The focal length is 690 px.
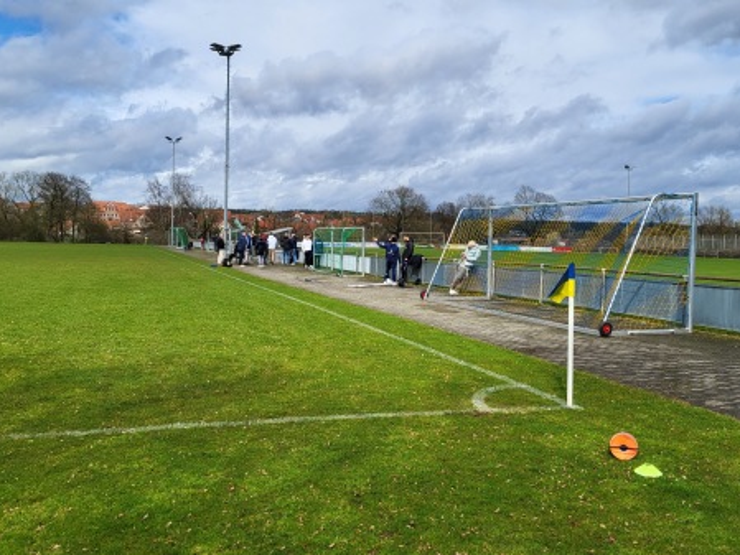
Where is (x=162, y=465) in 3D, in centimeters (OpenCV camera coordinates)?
(-142, 128, 478)

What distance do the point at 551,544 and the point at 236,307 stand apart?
12316mm

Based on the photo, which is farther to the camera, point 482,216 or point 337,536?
point 482,216

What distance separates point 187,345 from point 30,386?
282 centimetres

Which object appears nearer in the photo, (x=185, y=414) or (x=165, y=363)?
(x=185, y=414)

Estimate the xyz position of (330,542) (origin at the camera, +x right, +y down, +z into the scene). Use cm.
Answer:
(-21, 140, 364)

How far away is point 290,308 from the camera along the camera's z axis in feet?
49.9

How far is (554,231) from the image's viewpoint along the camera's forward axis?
15.7m

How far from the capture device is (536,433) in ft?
18.3

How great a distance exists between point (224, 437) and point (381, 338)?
557cm

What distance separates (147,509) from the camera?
13.2ft

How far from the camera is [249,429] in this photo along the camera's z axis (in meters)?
5.66

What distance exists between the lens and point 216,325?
475 inches

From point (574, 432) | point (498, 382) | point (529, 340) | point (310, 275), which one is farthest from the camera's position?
point (310, 275)

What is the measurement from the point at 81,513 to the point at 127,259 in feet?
130

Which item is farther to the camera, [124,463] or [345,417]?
[345,417]

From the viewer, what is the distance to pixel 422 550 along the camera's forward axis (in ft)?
11.6

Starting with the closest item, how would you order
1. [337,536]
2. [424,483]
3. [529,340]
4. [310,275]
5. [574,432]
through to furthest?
[337,536]
[424,483]
[574,432]
[529,340]
[310,275]

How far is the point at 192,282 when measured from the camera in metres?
22.7

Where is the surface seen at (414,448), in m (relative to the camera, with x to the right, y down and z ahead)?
(0.33, 1.28, 5.15)

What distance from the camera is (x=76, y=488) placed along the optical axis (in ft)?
14.3

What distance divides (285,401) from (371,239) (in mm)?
63586

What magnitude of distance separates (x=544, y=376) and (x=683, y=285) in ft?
18.5
